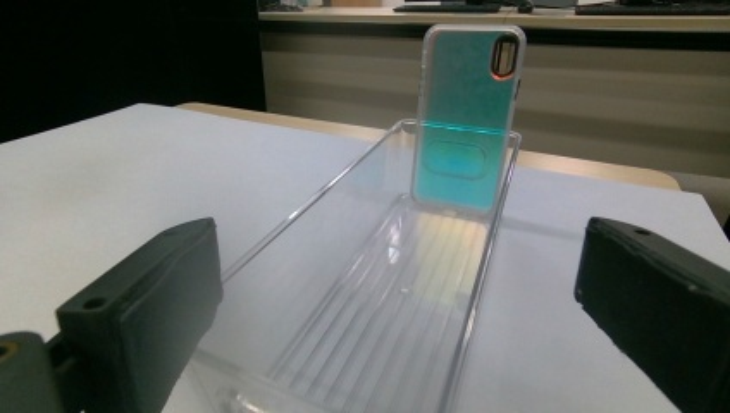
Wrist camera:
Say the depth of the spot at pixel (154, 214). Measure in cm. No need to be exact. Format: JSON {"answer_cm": 34}
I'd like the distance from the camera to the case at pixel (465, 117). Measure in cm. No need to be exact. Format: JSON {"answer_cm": 30}
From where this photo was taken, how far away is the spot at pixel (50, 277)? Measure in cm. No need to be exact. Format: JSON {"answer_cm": 27}
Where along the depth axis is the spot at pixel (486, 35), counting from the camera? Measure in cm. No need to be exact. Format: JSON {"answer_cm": 27}
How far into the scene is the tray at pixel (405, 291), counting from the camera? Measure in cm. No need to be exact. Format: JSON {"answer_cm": 25}
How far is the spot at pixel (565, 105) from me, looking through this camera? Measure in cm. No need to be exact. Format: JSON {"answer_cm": 136}
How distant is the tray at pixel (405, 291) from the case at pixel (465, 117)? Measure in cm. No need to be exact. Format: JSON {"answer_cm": 15}
